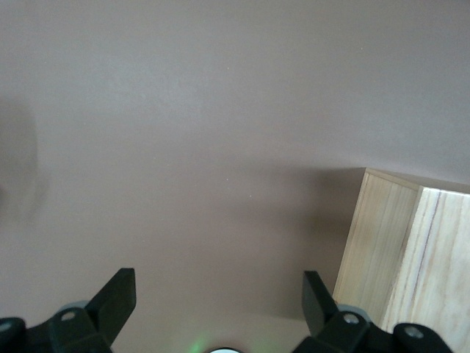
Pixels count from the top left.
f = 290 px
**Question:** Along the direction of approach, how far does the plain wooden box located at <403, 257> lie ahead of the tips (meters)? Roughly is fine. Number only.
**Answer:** 0.30

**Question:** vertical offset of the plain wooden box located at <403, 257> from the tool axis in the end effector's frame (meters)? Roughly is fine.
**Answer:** down 0.09

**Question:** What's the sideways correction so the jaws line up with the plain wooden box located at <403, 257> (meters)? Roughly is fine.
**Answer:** right 0.28

